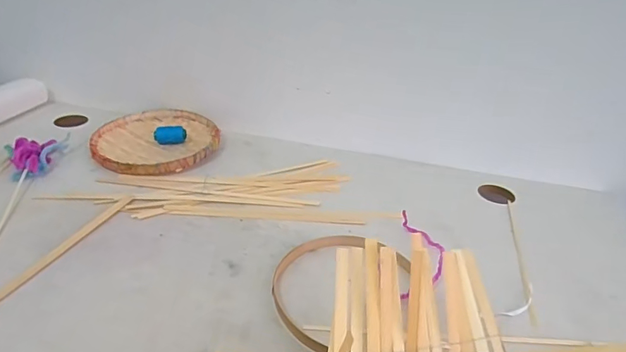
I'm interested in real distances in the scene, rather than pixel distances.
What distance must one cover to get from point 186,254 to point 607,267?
0.54 m

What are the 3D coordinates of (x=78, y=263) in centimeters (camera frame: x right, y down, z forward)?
(-27.3, 10.1, 49.3)

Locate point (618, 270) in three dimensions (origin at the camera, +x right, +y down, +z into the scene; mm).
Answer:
(399, 123, 554)

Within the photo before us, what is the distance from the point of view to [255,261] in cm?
52.8

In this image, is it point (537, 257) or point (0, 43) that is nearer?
point (537, 257)

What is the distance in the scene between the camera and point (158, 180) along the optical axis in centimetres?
66.7

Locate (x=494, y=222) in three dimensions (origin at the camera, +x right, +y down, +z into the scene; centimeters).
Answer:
(27.4, 7.0, 64.0)

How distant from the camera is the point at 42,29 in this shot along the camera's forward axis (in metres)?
0.90

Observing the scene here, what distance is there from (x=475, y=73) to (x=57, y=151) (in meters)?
1.17

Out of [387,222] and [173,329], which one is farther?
[387,222]

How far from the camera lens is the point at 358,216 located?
62.3cm

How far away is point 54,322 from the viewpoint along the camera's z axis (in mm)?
424

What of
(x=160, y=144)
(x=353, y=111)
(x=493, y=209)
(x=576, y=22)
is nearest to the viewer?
(x=493, y=209)

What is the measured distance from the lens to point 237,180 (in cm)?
68.0

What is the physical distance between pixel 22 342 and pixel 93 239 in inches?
5.92

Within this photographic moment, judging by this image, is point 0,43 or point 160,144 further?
point 0,43

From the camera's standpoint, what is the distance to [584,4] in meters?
1.79

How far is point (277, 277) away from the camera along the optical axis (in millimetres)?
495

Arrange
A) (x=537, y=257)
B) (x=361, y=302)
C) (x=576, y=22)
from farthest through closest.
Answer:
(x=576, y=22)
(x=537, y=257)
(x=361, y=302)

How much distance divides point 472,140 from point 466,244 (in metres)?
0.87

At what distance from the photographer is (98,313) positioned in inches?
17.12

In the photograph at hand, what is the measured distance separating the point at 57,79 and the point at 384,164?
0.74 metres

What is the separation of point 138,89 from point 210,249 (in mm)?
536
